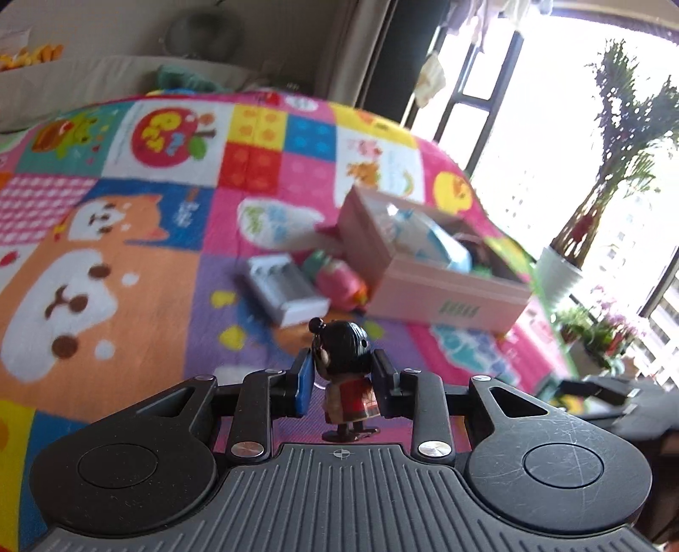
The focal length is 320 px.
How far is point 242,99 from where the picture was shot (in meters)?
0.509

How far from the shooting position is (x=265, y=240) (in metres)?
0.355

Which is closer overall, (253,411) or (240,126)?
(253,411)

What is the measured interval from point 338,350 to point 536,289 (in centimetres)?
53.9

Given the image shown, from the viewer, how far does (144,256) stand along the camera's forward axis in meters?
0.259

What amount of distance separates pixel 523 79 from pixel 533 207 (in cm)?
118.3

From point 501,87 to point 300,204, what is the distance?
277.8cm

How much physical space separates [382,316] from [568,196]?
7.773 feet

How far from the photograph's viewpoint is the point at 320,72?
93.5 cm

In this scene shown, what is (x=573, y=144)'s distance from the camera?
1732 mm

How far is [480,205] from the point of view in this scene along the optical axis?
69.5cm

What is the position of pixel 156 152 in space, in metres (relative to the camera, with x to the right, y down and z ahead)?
(-0.291, -0.202, 0.411)

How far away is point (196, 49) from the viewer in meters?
0.881

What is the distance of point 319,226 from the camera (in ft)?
1.419

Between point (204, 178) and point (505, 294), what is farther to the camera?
point (204, 178)

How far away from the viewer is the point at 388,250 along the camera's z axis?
27.3 cm

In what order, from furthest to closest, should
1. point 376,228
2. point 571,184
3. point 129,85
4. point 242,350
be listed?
point 571,184, point 129,85, point 376,228, point 242,350

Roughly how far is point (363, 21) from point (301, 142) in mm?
591

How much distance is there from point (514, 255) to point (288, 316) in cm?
54.9

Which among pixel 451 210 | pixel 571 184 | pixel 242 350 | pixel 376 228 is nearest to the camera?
pixel 242 350

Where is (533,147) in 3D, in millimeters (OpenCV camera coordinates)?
(1575, -1092, 2082)

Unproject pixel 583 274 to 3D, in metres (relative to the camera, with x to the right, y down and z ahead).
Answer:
(1.287, -0.035, 1.320)
